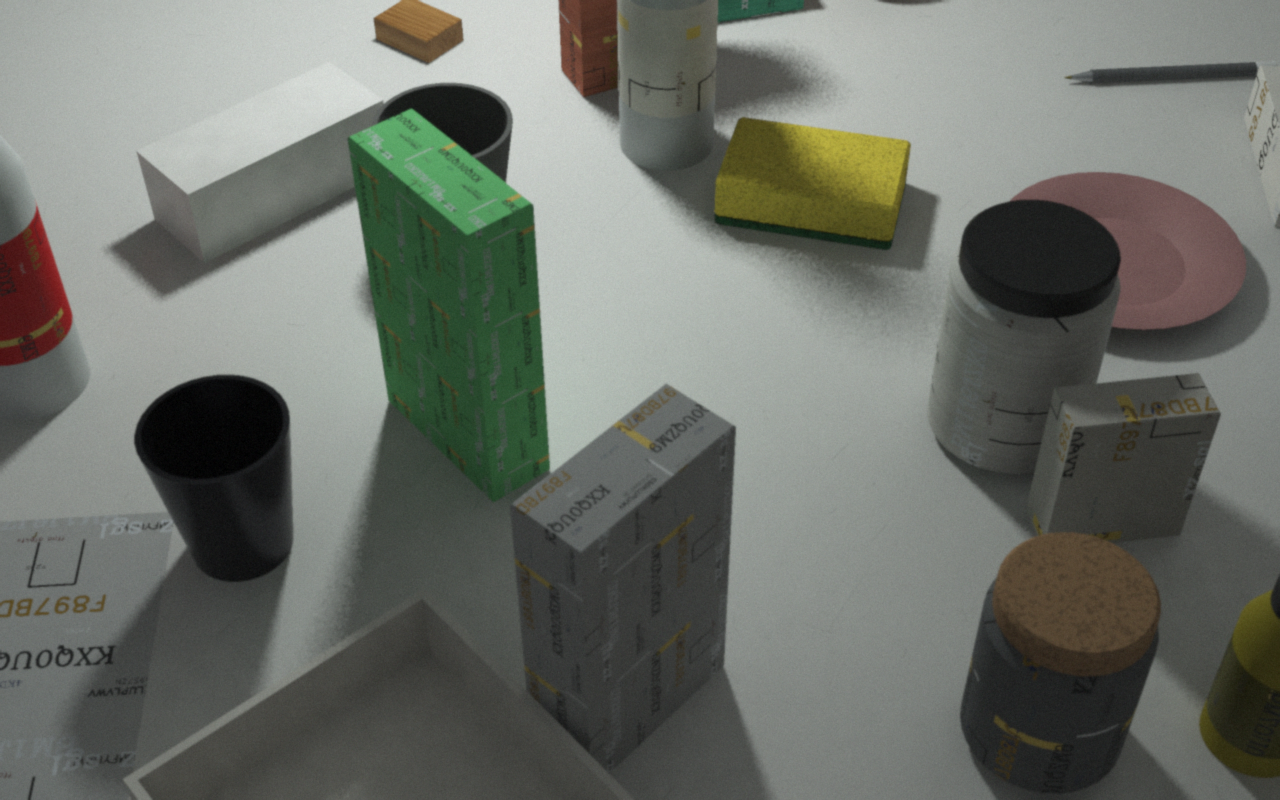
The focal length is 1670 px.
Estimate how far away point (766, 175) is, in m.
0.989
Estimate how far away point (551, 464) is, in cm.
86.8
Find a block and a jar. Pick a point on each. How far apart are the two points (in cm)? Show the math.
Block: pixel (418, 29), depth ≈ 113.1 cm
Jar: pixel (1060, 662), depth ≈ 66.3 cm
Offset in the image plane ≈ 47.6 cm
Depth offset = 113.1 - 66.3 = 46.8 cm
Straight-line distance = √(offset in the image plane² + depth offset²) = √(47.6² + 46.8²) = 66.8 cm
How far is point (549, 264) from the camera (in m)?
0.983
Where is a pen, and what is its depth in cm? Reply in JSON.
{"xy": [1170, 72], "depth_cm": 110.8}
